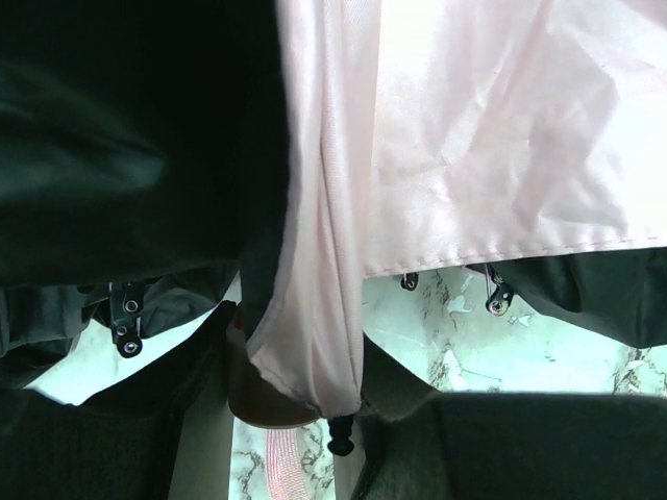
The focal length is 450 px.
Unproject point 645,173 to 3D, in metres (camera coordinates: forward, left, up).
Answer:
(0.169, -0.113, 0.028)

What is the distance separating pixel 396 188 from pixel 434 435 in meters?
0.127

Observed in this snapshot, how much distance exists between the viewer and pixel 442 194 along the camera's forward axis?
0.160 m

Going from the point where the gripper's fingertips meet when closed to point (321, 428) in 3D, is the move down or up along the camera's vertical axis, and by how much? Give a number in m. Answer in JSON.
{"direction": "down", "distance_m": 0.051}

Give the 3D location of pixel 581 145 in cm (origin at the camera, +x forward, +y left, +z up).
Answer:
(16.6, -8.8, 3.7)

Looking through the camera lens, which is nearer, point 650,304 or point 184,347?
point 184,347

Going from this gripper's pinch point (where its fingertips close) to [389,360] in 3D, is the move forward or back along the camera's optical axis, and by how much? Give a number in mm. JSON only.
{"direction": "back", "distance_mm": 52}

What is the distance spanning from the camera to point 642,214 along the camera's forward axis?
0.554ft

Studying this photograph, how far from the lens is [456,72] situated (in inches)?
6.30

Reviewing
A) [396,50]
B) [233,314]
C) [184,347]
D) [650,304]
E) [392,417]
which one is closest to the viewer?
[392,417]

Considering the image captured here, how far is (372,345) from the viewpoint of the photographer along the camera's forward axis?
0.106 meters

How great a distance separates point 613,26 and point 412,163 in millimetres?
89

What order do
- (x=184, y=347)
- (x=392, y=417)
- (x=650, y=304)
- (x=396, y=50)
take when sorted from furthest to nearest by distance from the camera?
(x=650, y=304), (x=396, y=50), (x=184, y=347), (x=392, y=417)

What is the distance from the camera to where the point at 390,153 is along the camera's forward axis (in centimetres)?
15.3

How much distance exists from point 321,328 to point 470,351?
11.8cm

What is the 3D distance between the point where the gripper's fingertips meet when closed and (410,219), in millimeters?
54

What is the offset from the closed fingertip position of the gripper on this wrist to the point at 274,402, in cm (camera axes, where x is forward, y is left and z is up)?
(-4.2, -0.2, -1.6)

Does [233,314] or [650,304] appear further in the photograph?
[650,304]

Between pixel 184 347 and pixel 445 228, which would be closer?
pixel 184 347

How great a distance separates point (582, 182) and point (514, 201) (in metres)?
0.025

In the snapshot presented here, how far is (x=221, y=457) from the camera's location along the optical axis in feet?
0.293

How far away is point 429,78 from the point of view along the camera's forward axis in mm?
157

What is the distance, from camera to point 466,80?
6.34 inches

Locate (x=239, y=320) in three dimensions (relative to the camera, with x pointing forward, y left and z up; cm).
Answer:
(12.2, 2.6, -1.9)

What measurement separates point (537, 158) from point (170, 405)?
15.0 cm

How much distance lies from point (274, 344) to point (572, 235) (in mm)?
130

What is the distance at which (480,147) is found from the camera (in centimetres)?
16.3
